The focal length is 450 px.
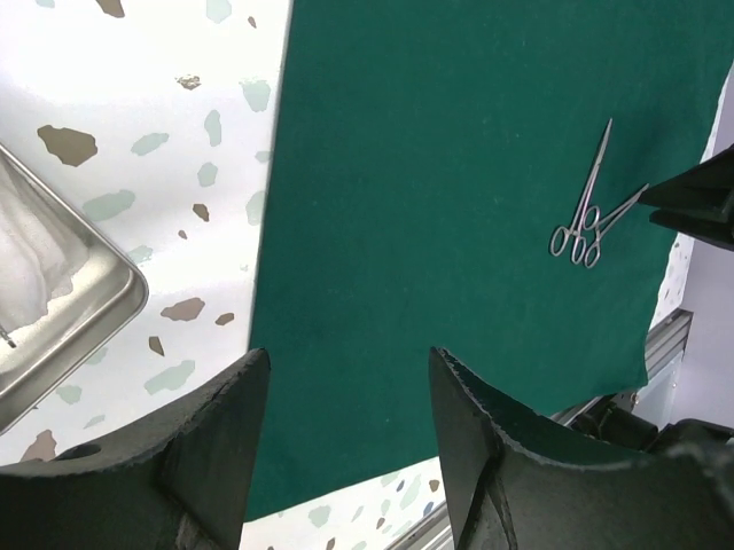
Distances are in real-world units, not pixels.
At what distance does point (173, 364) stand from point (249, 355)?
12.1 centimetres

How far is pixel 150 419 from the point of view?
0.088m

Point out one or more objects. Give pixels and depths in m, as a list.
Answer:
- desk (149, 69): 0.188 m

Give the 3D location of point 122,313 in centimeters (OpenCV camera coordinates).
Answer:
(-11.8, 1.6, 20.7)

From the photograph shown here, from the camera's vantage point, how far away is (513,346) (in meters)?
0.426

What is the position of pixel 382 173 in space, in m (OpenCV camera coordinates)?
(0.005, -0.065, 0.276)

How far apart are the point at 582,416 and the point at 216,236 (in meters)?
0.540

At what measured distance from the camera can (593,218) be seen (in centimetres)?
45.6

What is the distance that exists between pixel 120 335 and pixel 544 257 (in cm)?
35.0

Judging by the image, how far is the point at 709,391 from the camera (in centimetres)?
76.5

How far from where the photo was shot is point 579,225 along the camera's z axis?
43.8cm

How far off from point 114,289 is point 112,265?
11mm

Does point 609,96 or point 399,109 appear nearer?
point 399,109

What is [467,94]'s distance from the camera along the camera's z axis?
302 millimetres

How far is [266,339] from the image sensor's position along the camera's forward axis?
259mm

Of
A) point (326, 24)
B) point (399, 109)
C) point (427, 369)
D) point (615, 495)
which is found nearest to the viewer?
point (615, 495)

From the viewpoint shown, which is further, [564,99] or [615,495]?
[564,99]

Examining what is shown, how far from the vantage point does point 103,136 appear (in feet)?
0.604
